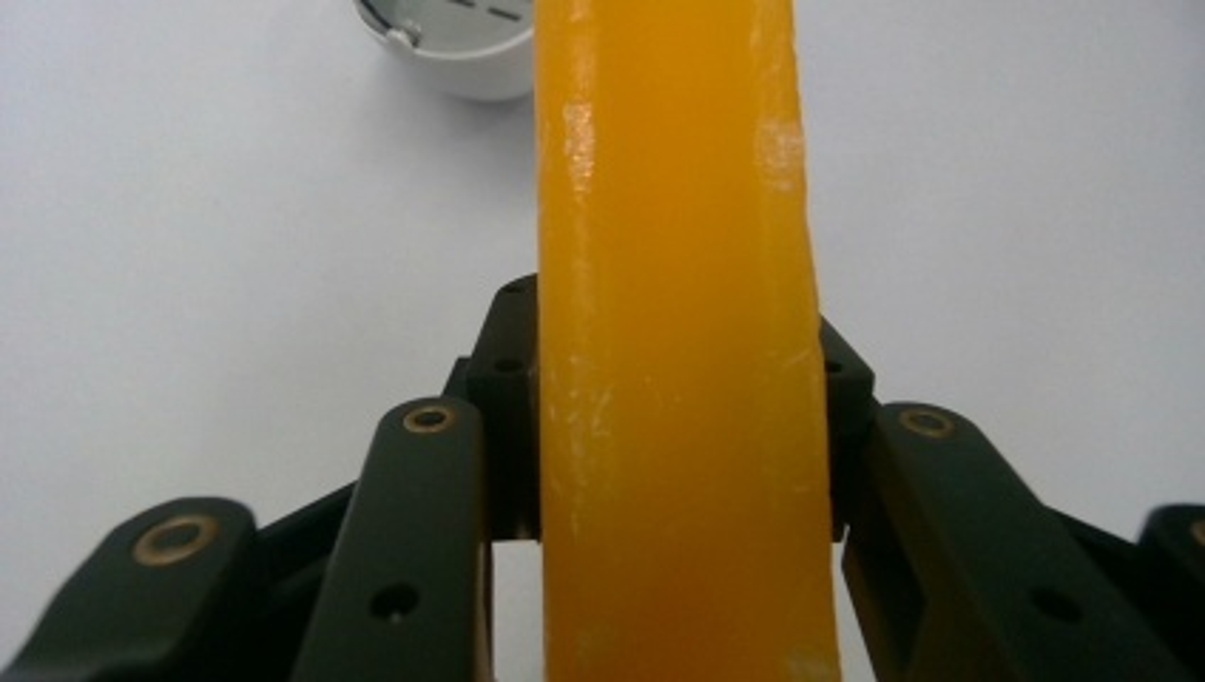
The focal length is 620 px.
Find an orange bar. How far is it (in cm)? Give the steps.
Location: (683, 484)
Edges: (539, 344), (818, 335)
Size in pixels = sqrt((818 - 539)^2 + (344 - 335)^2) = 279 px
Actual size ≈ 3.4 cm
Depth = focal length * actual size / size in pixels = 620 * 3.4 / 279 = 7.6 cm
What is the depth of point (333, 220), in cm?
23.1
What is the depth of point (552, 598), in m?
0.071
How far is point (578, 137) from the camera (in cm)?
7.8
